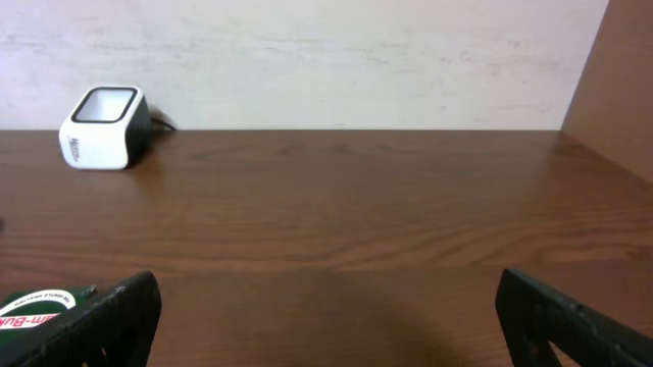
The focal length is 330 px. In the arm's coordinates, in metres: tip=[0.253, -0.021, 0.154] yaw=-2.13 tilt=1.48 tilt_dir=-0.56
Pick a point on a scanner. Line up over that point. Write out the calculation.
Scanner: pixel (102, 128)
Where the gripper would land: below the picture
Offset right in the picture ~ -0.287 m
Offset up in the picture ~ 0.330 m
Picture right, in the arm's axes = (cos(yaw), sin(yaw)) = (cos(-2.13), sin(-2.13)) = (-0.531, -0.848)
Picture up, in the arm's axes = (-sin(yaw), cos(yaw)) = (0.848, -0.531)
Move = offset right * picture right + offset up * picture up = -0.287 * (-0.531, -0.848) + 0.330 * (0.848, -0.531) = (0.432, 0.068) m
Target = tip + move = (0.253, -0.021) + (0.432, 0.068) = (0.685, 0.047) m
Length of the move = sqrt(0.432**2 + 0.068**2) = 0.437 m
Already lined up (within 0.02 m)? 0.437 >= 0.02, so no
